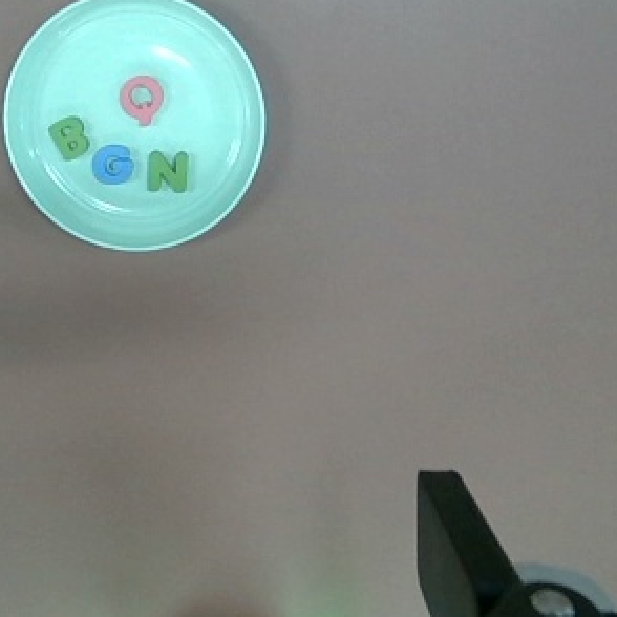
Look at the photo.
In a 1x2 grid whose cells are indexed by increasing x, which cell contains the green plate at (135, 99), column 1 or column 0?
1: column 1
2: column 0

2

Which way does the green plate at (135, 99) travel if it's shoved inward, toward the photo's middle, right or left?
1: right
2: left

1

